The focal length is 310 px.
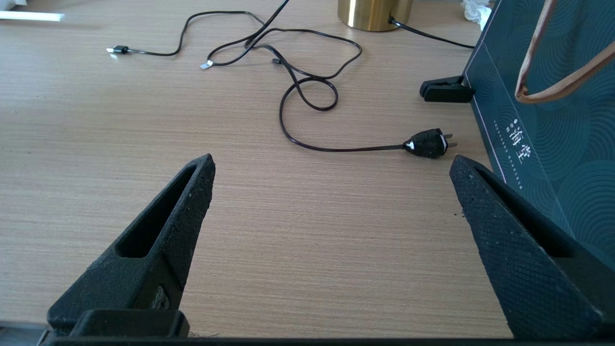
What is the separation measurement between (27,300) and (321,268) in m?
0.252

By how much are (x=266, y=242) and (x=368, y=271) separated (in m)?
0.096

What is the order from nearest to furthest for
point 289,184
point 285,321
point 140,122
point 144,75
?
point 285,321
point 289,184
point 140,122
point 144,75

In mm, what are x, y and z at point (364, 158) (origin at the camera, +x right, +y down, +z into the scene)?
(62, -18, 347)

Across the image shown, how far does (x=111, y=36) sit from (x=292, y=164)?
0.398m

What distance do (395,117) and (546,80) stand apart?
0.511 feet

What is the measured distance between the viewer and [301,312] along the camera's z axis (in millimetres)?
254

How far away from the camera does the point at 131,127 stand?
37.7 centimetres

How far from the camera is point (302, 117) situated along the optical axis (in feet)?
1.260

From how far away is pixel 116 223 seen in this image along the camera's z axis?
30.2 centimetres

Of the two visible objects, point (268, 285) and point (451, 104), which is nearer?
point (268, 285)

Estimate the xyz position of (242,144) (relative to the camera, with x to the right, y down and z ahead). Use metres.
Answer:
(-0.078, -0.035, 0.359)

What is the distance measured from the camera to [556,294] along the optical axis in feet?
0.232

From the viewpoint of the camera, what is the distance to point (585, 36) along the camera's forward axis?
226mm

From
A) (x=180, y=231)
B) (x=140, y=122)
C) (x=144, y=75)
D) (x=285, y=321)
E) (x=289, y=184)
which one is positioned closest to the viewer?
(x=180, y=231)

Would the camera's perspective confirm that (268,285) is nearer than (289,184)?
Yes

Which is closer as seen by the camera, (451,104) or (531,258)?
(531,258)

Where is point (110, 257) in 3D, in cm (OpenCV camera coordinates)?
(-4.7, 2.0, 7.3)

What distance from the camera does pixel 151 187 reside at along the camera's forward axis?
0.326 m

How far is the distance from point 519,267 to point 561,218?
212 mm

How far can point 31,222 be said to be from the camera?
303 mm

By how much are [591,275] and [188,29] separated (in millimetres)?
570

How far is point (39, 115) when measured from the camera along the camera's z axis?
391mm
